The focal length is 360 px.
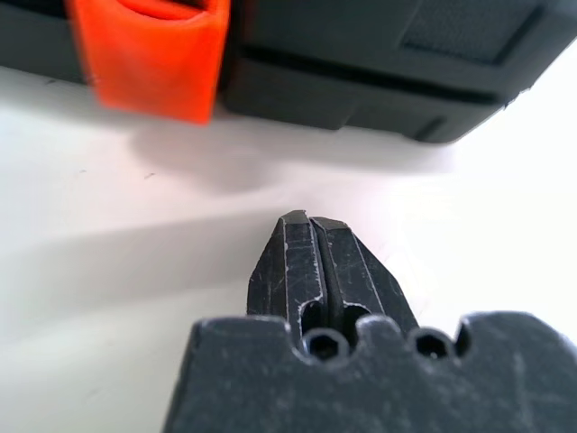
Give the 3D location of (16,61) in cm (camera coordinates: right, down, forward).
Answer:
(-7.2, -3.9, 9.3)

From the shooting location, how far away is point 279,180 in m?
0.11

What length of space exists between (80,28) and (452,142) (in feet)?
0.42

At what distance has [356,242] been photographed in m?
0.08

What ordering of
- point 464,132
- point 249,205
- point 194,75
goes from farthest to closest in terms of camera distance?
point 464,132
point 249,205
point 194,75

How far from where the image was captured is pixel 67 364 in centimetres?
7.8

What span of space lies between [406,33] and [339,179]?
46 mm

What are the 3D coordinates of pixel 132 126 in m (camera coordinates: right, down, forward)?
(-0.046, -0.025, 0.105)

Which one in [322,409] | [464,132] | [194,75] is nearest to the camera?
[322,409]

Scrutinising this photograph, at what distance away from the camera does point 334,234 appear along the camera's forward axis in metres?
0.08

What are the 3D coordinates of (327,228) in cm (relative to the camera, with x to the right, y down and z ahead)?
(0.9, 0.4, 8.3)

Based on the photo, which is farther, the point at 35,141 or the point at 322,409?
the point at 35,141

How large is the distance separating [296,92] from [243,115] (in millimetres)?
22

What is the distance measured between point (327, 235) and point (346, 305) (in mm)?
20

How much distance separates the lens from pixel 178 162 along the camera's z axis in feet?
0.34

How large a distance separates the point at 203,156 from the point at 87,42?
0.04m

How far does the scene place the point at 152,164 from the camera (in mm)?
102

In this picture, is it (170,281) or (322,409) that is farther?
(170,281)

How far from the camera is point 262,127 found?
118mm

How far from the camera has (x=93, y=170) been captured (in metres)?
0.10

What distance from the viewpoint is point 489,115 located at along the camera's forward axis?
120 mm

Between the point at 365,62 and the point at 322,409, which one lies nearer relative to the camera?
the point at 322,409
